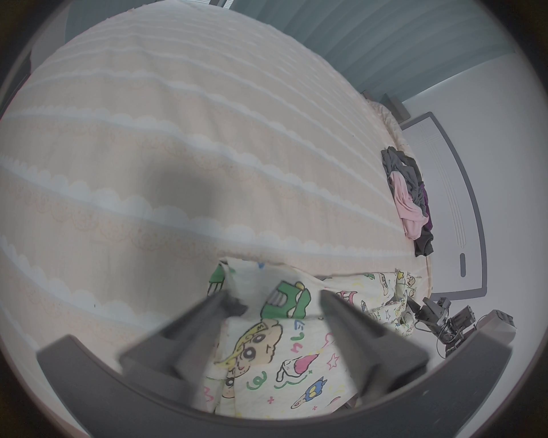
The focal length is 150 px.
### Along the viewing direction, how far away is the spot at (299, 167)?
~7.4 inches

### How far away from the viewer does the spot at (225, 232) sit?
~4.7 inches

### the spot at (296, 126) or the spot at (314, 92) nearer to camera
The spot at (296, 126)

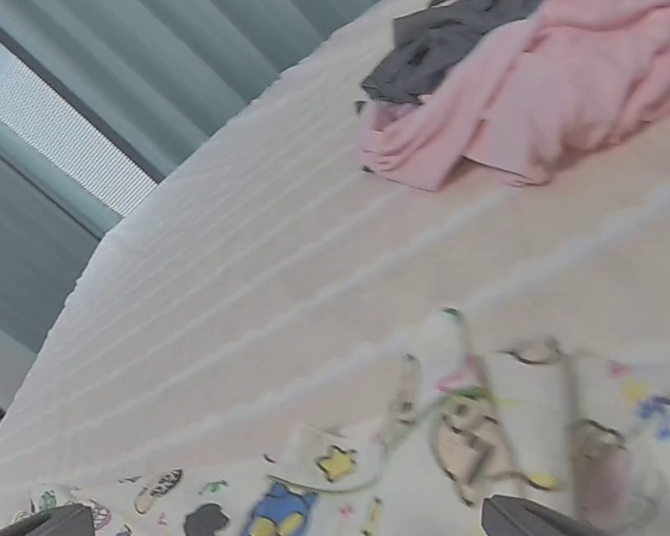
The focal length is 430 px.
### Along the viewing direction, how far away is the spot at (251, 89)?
~60.5 inches

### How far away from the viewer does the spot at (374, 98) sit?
~19.7 inches

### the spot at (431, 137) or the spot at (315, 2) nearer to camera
The spot at (431, 137)

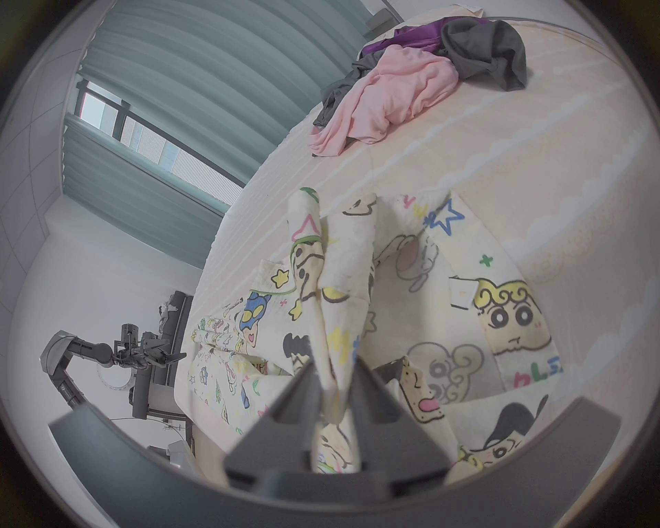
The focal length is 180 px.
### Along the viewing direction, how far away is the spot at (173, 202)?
~57.9 inches

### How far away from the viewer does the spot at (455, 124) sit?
~5.3 inches

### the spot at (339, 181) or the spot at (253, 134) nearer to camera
The spot at (339, 181)

